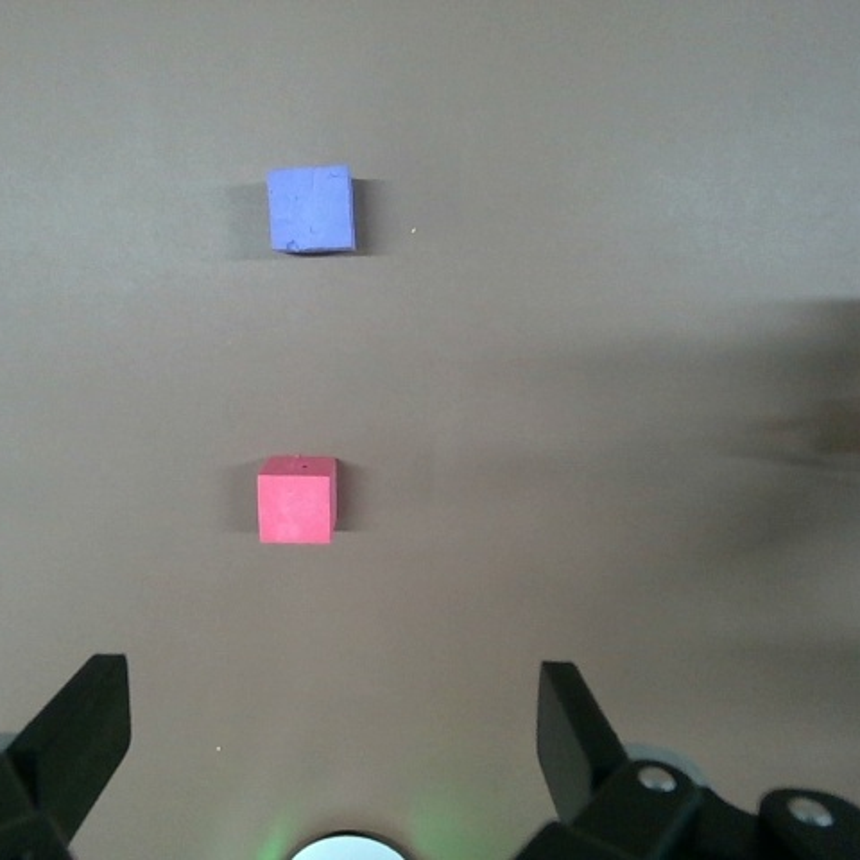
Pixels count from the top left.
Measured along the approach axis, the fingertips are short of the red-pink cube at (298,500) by 0.408 m.
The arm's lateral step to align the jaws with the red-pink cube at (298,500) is 0.056 m to the left.
